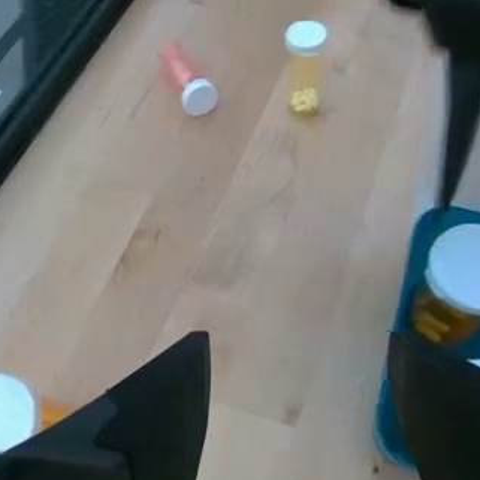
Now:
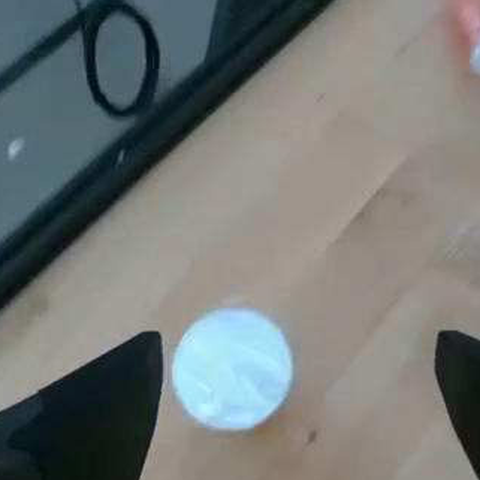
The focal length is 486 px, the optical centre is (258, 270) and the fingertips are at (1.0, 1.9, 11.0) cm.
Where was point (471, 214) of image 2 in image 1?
[210, 231]
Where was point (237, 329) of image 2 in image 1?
out of view
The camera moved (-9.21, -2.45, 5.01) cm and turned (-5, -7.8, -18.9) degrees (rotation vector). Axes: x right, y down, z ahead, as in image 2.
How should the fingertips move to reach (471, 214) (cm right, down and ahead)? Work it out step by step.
In image 1: (210, 231)
Lens distortion: small
Corrected for the turn = (210, 231) rotated by (5, 7.8, 18.9) degrees = (297, 186)
Shift in x = 297 - 471 = -174 px
Pixels from centre = 297 - 258 = 39 px
Depth = (focal length * move right - pixels from centre * move ahead) / shift = (486 * (-9.21) - 39 * 5.01) / (-174) = (-4476.06 - 195.39) / (-174) = -4671.45 / (-174) = 26.8 cm
Right of the camera = (x - centre x) * depth / focal length = (471 - 258) * 26.8 / 486 = 11.7 cm
Down from the camera = (y - centre y) * depth / focal length = (214 - 270) * 26.8 / 486 = -3.1 cm
From the fingertips = (right, down, depth) - fingertips = (11.7, -3.1, 26.8) - (1.0, 1.9, 11.0) = (10.7, -5.0, 15.8) cm
Would closing now pinch that exact spot? no
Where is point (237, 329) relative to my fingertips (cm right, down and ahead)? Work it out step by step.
In image 1: out of view, so can't triangulate
Depth by eye: about 18.3 cm
Right of the camera = (x - centre x) * depth / focal length = (237 - 258) * 18.3 / 486 = -0.8 cm
Down from the camera = (y - centre y) * depth / focal length = (329 - 270) * 18.3 / 486 = 2.2 cm
From the fingertips = (right, down, depth) - fingertips = (-0.8, 2.2, 18.3) - (1.0, 1.9, 11.0) = (-1.8, 0.3, 7.3) cm
Would closing now pinch that exact spot? no
